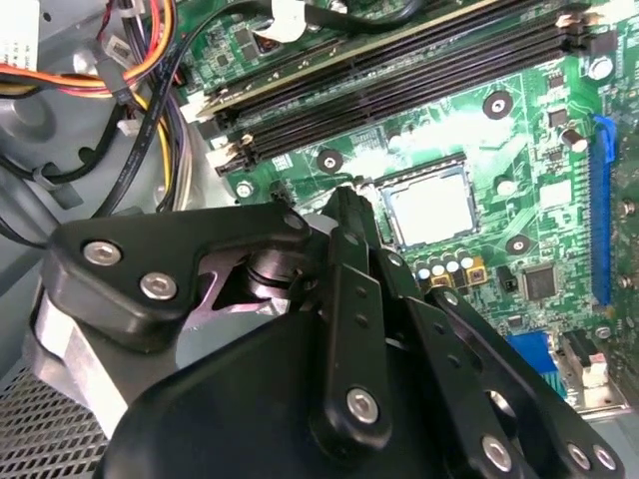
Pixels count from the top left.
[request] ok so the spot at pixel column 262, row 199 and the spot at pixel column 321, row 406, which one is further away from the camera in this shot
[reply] The spot at pixel column 262, row 199
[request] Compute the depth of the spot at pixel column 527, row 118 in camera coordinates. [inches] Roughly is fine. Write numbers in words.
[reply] Seven inches
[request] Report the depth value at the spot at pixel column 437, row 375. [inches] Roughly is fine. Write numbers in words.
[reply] Three inches
